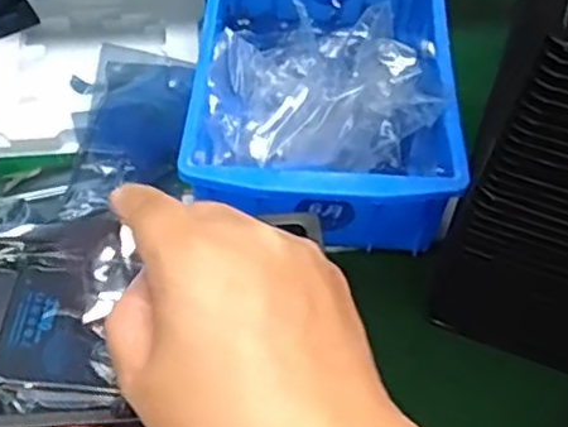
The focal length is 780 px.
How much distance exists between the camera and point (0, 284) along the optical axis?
0.328 metres

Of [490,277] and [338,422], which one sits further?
[490,277]

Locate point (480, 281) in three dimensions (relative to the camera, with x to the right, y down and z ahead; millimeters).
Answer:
(91, 32, 375)

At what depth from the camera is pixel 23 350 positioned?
1.017 feet

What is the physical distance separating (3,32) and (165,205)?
0.937 ft

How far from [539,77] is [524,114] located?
0.019m

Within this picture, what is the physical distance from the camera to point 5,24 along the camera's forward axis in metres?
0.479

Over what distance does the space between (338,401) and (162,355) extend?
5.3cm

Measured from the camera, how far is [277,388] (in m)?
0.221

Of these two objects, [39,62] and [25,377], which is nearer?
[25,377]

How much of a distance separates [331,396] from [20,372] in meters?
0.144

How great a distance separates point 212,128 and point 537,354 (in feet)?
0.620

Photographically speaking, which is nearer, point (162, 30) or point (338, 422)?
point (338, 422)

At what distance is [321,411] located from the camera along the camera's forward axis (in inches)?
8.74

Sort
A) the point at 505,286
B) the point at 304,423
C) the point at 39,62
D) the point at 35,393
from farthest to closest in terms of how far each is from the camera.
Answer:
the point at 39,62 → the point at 505,286 → the point at 35,393 → the point at 304,423

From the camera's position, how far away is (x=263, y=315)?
22.7 cm

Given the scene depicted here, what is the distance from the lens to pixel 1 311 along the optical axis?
321 mm

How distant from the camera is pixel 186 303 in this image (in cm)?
22.8

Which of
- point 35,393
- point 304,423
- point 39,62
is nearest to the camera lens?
point 304,423

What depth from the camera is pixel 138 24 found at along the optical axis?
0.504m

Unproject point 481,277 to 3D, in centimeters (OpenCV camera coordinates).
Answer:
(9.2, 3.0, 37.4)

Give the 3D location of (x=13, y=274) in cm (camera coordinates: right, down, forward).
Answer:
(-11.7, 2.7, 33.1)

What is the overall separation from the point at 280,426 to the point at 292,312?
0.106 feet
